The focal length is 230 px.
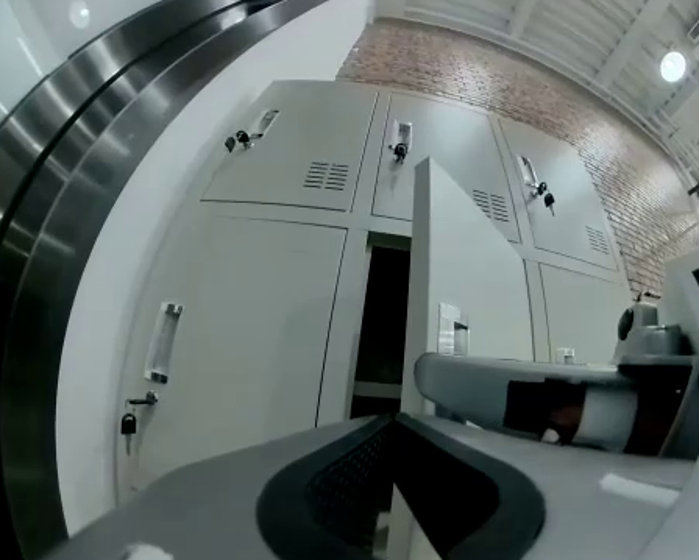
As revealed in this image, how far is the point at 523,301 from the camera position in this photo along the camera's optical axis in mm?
282

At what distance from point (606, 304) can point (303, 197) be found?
582 millimetres

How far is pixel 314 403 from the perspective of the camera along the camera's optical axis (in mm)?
249

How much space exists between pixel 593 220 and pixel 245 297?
0.714 metres

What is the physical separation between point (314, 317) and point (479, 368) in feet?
0.753

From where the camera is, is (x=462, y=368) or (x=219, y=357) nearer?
(x=462, y=368)

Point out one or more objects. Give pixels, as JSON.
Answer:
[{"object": "brick wall", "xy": [512, 80]}]

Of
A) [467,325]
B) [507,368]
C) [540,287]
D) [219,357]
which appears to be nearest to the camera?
[507,368]

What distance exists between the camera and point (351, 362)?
26.8cm

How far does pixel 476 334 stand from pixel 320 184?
32.5 cm

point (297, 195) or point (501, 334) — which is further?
point (297, 195)

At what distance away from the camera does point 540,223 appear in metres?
0.356

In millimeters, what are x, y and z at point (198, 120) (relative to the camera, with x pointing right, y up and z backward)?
(-292, 304, -381)

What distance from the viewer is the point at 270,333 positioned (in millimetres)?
284

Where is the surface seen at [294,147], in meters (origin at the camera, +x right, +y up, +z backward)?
(-0.108, 0.248, -0.420)

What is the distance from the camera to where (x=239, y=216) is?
35.6 centimetres

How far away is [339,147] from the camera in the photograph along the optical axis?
41.9 centimetres

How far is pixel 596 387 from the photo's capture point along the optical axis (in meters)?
0.046
